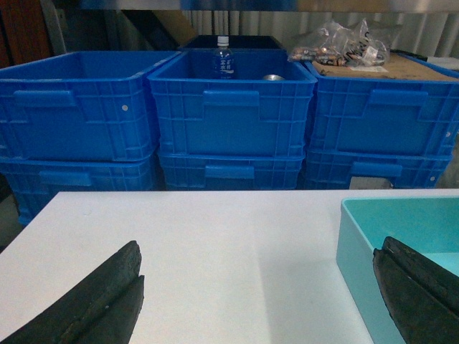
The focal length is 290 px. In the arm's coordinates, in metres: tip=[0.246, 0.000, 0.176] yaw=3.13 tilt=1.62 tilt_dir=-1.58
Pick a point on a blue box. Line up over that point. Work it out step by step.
Blue box: at (358, 237)
Where the gripper would land: below the picture
Error right in the picture: about 0.132 m
Error up in the picture: about 0.185 m
Picture right, in the arm's axes = (cos(yaw), sin(yaw)) = (cos(3.13), sin(3.13)) = (-1.000, 0.012)
Picture up, in the arm's axes = (-sin(yaw), cos(yaw)) = (-0.012, -1.000)
Move = error right * picture right + error up * picture up = 0.132 * (-1.000, 0.012) + 0.185 * (-0.012, -1.000) = (-0.134, -0.183) m
Goal = tip + move = (0.246, 0.000) + (-0.134, -0.183) = (0.112, -0.183) m
Length of the move = sqrt((-0.134)^2 + (-0.183)^2) = 0.227 m
Lined up already (within 0.02 m)? 0.227 >= 0.02, so no
